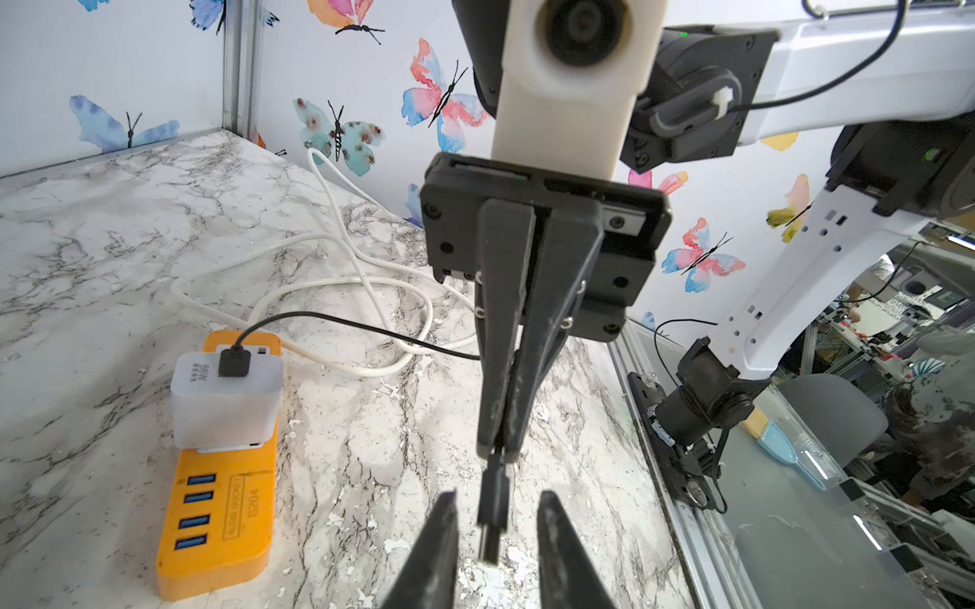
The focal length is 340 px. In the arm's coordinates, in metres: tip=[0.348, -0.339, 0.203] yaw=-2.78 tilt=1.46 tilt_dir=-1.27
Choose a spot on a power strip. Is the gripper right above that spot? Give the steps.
Power strip: at (218, 529)
Going straight down, the gripper lands at: (492, 503)
Error right in the picture ≈ -0.094 m
Error up in the picture ≈ 0.044 m (measured in the arm's xy plane; from this camera angle, the point appears below the landing spot)
Picture right, in the arm's axes = (cos(yaw), sin(yaw)) = (cos(-2.78), sin(-2.78)) = (-0.935, -0.354)
Picture up, in the arm's axes = (-sin(yaw), cos(yaw)) = (0.354, -0.935)
Move = error right · picture right + error up · picture up = -0.094 · (-0.935, -0.354) + 0.044 · (0.354, -0.935) = (0.103, -0.008) m
Target = tip + move = (0.348, -0.339) + (0.103, -0.008) = (0.451, -0.347) m
Distance to move = √(0.103² + (-0.008)²) = 0.103 m
Lined up (within 0.02 m)? 0.103 ≥ 0.02, so no
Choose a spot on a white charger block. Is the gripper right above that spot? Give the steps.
White charger block: at (225, 409)
Going straight down, the gripper lands at: (492, 503)
Error right in the picture ≈ -0.114 m
Error up in the picture ≈ 0.083 m
Picture right, in the arm's axes = (cos(yaw), sin(yaw)) = (cos(-2.78), sin(-2.78)) = (-0.935, -0.354)
Picture up, in the arm's axes = (-sin(yaw), cos(yaw)) = (0.354, -0.935)
Move = error right · picture right + error up · picture up = -0.114 · (-0.935, -0.354) + 0.083 · (0.354, -0.935) = (0.136, -0.037) m
Target = tip + move = (0.348, -0.339) + (0.136, -0.037) = (0.484, -0.376) m
Distance to move = √(0.136² + (-0.037)²) = 0.141 m
Lined up (within 0.02 m)? 0.141 ≥ 0.02, so no
